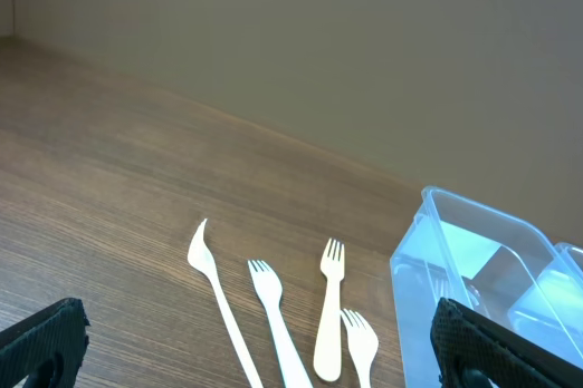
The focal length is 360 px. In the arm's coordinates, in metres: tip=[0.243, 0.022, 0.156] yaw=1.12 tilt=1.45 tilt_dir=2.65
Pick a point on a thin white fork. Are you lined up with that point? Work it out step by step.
Thin white fork: pixel (363, 342)
Going straight down, the gripper lands: below the image
Error right in the image ≈ 0.136 m
Error up in the image ≈ 0.116 m
Image right, in the arm's axes = (cos(yaw), sin(yaw)) = (cos(1.12), sin(1.12)) = (0.436, 0.900)
Image up, in the arm's axes = (-sin(yaw), cos(yaw)) = (-0.900, 0.436)
Move = error right · image right + error up · image up = 0.136 · (0.436, 0.900) + 0.116 · (-0.900, 0.436) = (-0.045, 0.173) m
New position = tip + move = (0.243, 0.022) + (-0.045, 0.173) = (0.198, 0.195) m
Length of the move = √((-0.045)² + 0.173²) = 0.179 m
Lined up (within 0.02 m)? 0.179 ≥ 0.02, so no
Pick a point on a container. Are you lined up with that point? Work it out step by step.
Container: pixel (475, 258)
Going straight down, the gripper lands: below the image
Error right in the image ≈ 0.290 m
Error up in the image ≈ 0.234 m
Image right, in the arm's axes = (cos(yaw), sin(yaw)) = (cos(1.12), sin(1.12)) = (0.436, 0.900)
Image up, in the arm's axes = (-sin(yaw), cos(yaw)) = (-0.900, 0.436)
Move = error right · image right + error up · image up = 0.290 · (0.436, 0.900) + 0.234 · (-0.900, 0.436) = (-0.084, 0.363) m
New position = tip + move = (0.243, 0.022) + (-0.084, 0.363) = (0.159, 0.385) m
Length of the move = √((-0.084)² + 0.363²) = 0.373 m
Lined up (within 0.02 m)? 0.373 ≥ 0.02, so no
